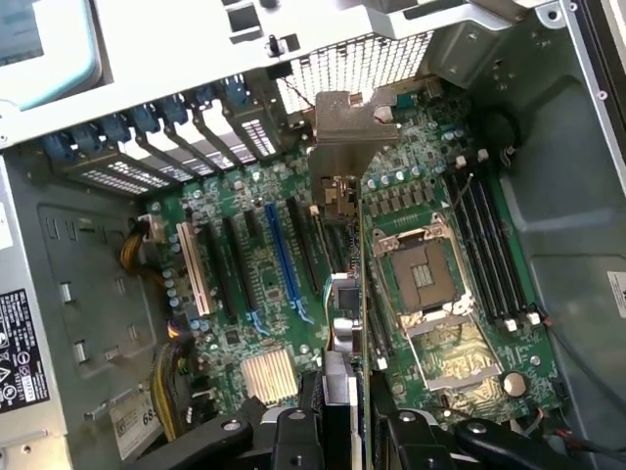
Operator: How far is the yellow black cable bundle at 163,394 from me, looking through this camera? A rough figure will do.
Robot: 272 millimeters.
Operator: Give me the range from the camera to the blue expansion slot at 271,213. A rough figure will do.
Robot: 352 millimeters.
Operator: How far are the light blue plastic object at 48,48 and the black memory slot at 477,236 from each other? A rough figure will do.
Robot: 439 millimeters.
